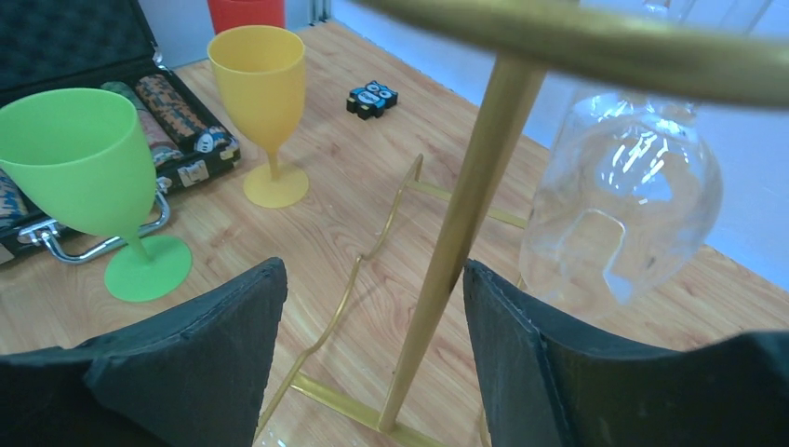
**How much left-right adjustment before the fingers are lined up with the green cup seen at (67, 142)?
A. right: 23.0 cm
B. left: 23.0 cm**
B.

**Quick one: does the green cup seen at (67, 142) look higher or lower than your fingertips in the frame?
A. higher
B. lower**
A.

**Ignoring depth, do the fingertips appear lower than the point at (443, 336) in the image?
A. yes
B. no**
B.

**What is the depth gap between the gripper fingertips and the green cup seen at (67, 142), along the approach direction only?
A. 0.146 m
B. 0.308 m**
A.

